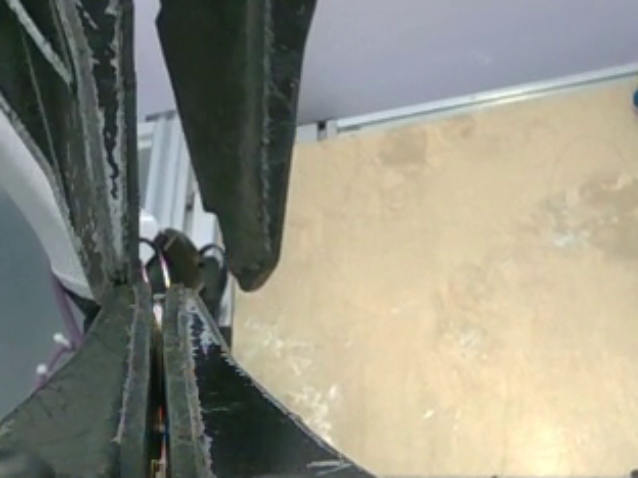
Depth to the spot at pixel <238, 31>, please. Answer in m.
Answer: That's 0.147 metres.
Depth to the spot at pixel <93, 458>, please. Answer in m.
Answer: That's 0.077 metres.
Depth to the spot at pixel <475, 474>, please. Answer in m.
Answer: That's 0.599 metres.
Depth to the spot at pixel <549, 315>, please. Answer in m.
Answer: That's 0.661 metres.
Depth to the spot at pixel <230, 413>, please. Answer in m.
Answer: That's 0.091 metres.
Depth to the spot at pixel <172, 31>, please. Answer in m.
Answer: That's 0.173 metres.
